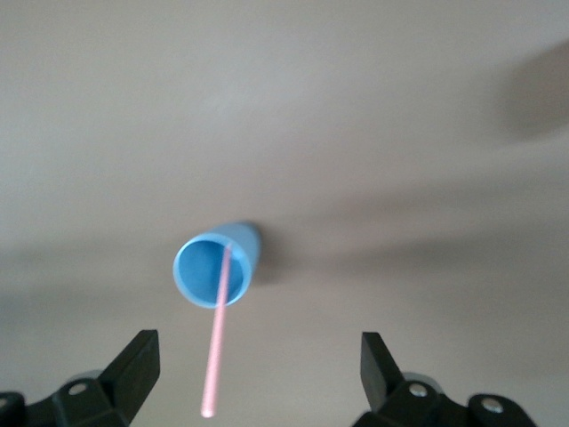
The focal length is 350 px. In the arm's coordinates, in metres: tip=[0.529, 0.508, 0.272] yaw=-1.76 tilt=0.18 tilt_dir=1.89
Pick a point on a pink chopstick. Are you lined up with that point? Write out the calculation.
Pink chopstick: pixel (214, 360)
Where the gripper would land: (311, 217)
Error right in the picture ≈ -0.084 m
Error up in the picture ≈ -0.118 m
Picture right, in the arm's axes = (cos(yaw), sin(yaw)) = (cos(-1.76), sin(-1.76)) = (-0.188, -0.982)
Picture up, in the arm's axes = (-sin(yaw), cos(yaw)) = (0.982, -0.188)
Move = error right × picture right + error up × picture up = -0.084 × (-0.188, -0.982) + (-0.118) × (0.982, -0.188) = (-0.100, 0.105) m
Goal = tip + move = (0.529, 0.508) + (-0.100, 0.105) = (0.429, 0.613) m
Length of the move = √((-0.100)² + 0.105²) = 0.145 m
Lined up (within 0.02 m)? 0.145 ≥ 0.02, so no
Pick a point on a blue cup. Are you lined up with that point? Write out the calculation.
Blue cup: pixel (198, 258)
Where the gripper would land: (311, 217)
Error right in the picture ≈ -0.129 m
Error up in the picture ≈ -0.040 m
Picture right, in the arm's axes = (cos(yaw), sin(yaw)) = (cos(-1.76), sin(-1.76)) = (-0.188, -0.982)
Picture up, in the arm's axes = (-sin(yaw), cos(yaw)) = (0.982, -0.188)
Move = error right × picture right + error up × picture up = -0.129 × (-0.188, -0.982) + (-0.040) × (0.982, -0.188) = (-0.015, 0.134) m
Goal = tip + move = (0.529, 0.508) + (-0.015, 0.134) = (0.514, 0.642) m
Length of the move = √((-0.015)² + 0.134²) = 0.135 m
Lined up (within 0.02 m)? 0.135 ≥ 0.02, so no
